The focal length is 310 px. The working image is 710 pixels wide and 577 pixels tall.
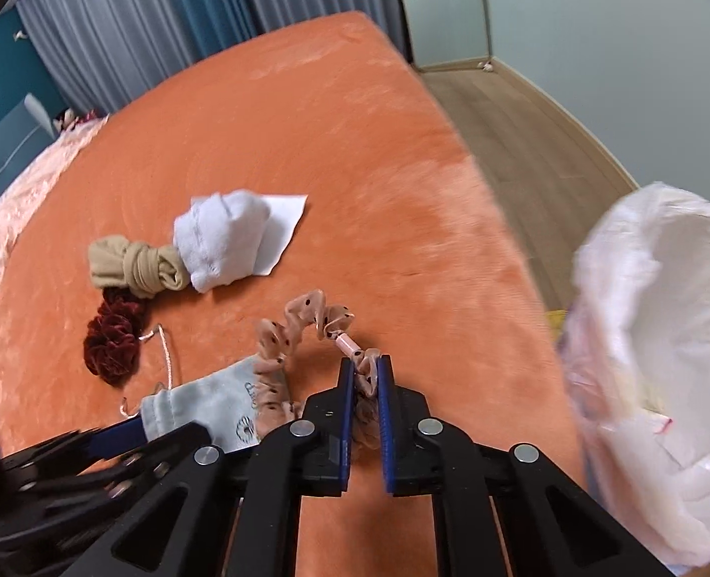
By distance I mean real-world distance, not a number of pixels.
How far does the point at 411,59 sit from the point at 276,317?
195.2 centimetres

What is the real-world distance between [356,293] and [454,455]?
0.402ft

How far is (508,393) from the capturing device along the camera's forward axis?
0.432ft

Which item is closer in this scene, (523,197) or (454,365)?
(454,365)

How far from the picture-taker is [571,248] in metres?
0.701

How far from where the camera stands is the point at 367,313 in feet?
0.560

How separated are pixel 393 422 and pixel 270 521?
4.5 cm

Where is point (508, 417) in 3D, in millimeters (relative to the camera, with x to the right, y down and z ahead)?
(72, 61, 125)

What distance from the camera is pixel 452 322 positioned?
15.8 cm

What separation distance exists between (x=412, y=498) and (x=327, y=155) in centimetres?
26.7

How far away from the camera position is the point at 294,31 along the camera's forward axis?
82.9 cm

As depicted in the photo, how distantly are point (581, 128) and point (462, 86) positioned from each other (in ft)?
2.272

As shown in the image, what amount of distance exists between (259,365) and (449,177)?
191 mm

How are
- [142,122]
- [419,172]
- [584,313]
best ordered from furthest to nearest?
[142,122], [419,172], [584,313]

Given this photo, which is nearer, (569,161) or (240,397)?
(240,397)

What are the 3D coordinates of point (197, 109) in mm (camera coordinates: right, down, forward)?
(-322, -362, 495)

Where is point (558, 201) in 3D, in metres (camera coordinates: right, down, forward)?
(0.633, -0.273, 0.793)

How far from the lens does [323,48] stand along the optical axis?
52.9cm

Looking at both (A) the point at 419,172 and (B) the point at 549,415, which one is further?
(A) the point at 419,172

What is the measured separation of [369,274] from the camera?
18.4 cm

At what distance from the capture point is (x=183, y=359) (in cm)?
18.4

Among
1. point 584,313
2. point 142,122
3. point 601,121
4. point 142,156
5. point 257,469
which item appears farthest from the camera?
point 601,121

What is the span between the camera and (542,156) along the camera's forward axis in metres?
0.915
